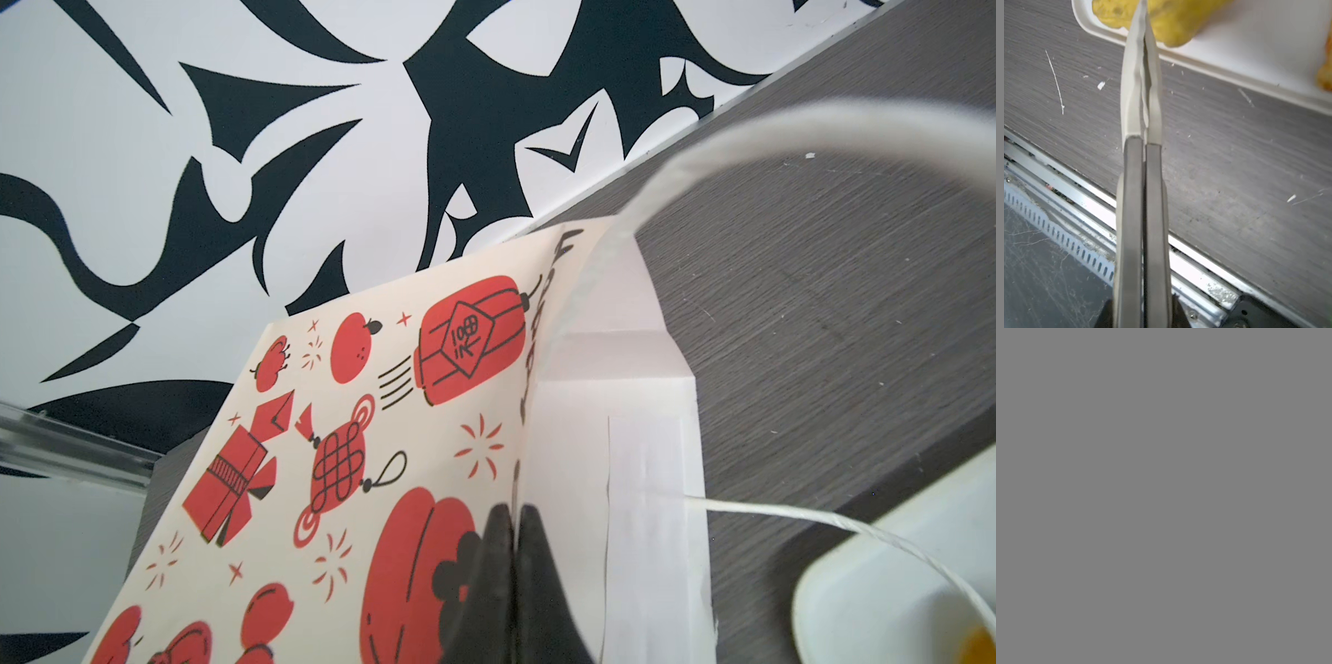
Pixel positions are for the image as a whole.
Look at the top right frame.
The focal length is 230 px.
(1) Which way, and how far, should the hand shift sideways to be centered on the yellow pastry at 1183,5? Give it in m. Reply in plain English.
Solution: It comes to 0.032 m right.
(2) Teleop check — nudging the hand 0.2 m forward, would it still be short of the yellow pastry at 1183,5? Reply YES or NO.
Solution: NO
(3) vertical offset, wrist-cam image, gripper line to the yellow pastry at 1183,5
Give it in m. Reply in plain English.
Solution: Move 0.121 m up.
